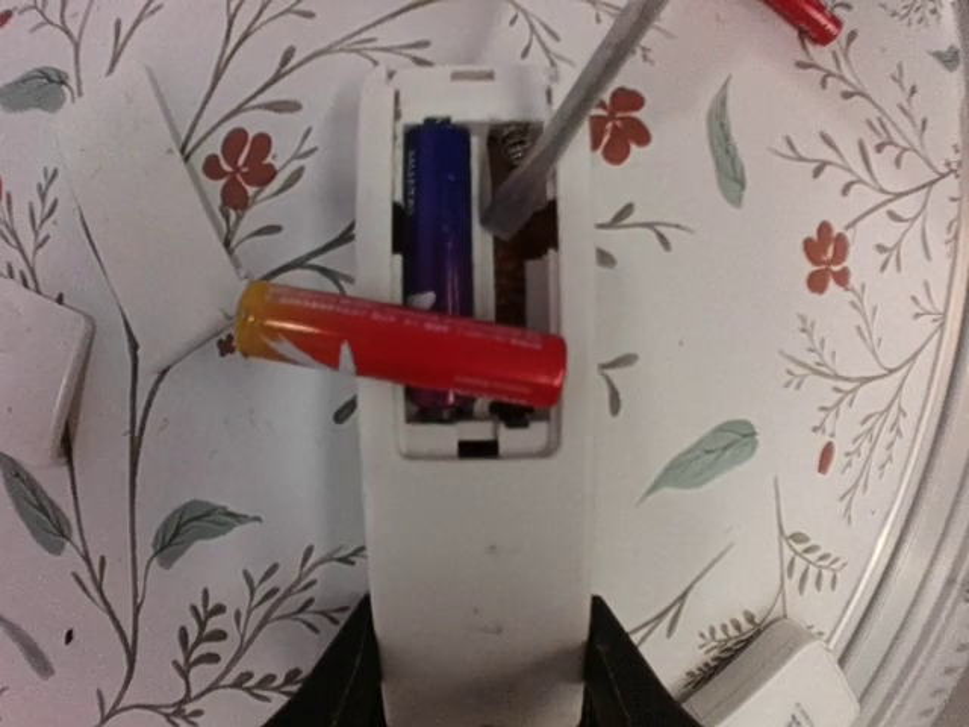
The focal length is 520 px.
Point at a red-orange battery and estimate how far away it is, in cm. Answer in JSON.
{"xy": [398, 344], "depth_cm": 6.2}
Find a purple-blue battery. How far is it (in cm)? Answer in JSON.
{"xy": [439, 256], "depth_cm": 7.2}
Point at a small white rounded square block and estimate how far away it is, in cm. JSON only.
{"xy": [46, 336], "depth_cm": 7.9}
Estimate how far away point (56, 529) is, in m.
0.084
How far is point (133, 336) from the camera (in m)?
0.085
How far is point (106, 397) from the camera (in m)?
0.085
